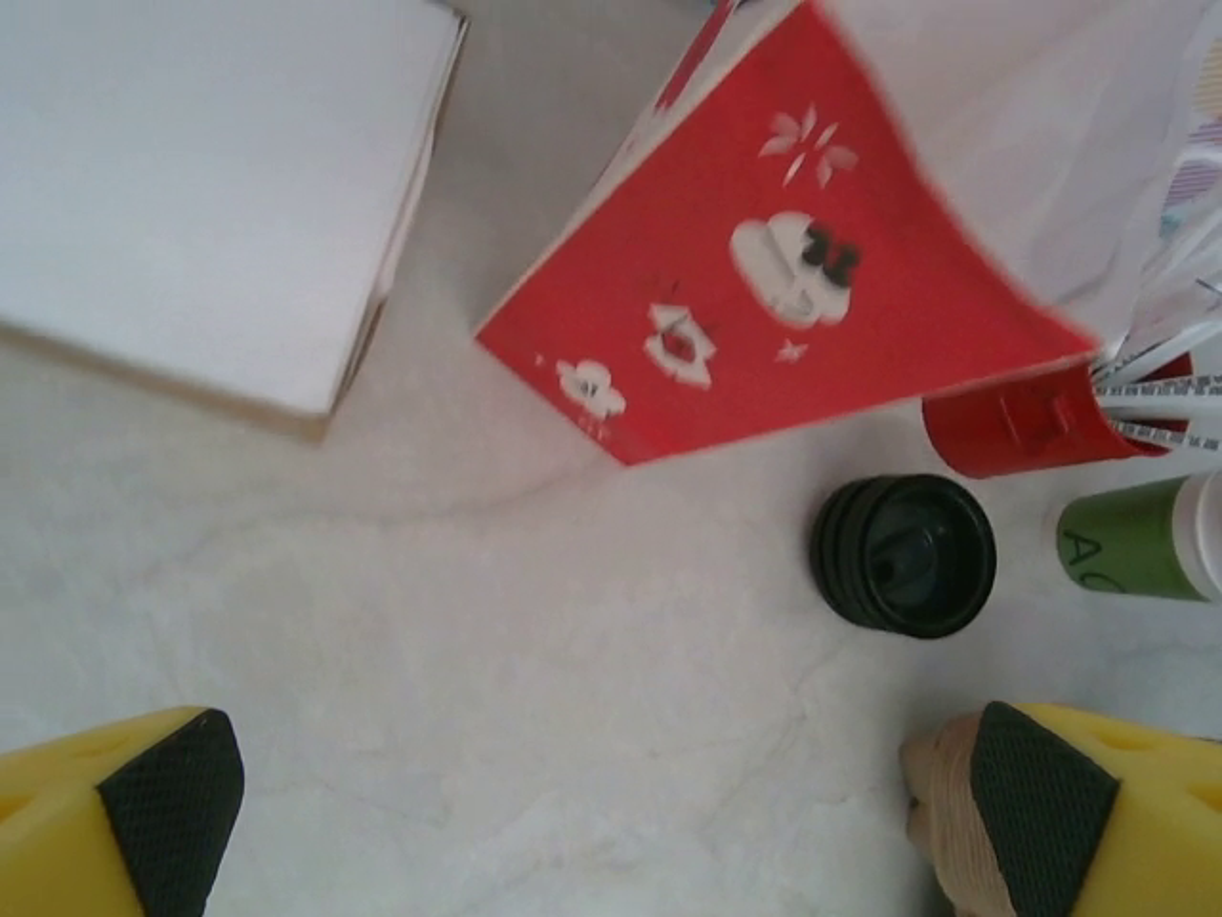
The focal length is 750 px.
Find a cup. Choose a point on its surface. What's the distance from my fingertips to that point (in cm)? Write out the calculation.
Where the fingertips would meet: pixel (606, 745), depth: about 9.3 cm
Cup: pixel (1148, 539), depth: about 45.5 cm
Forward = object depth - fingertip depth = 45.5 - 9.3 = 36.2 cm
Right of the fingertips: about 33.5 cm
Down from the fingertips: about 1.3 cm
Total distance = sqrt(forward^2 + right^2 + down^2) = sqrt(36.2^2 + 33.5^2 + 1.3^2) = 49.3 cm
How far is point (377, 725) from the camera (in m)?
0.34
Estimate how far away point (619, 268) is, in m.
0.27
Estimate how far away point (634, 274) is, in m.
0.26
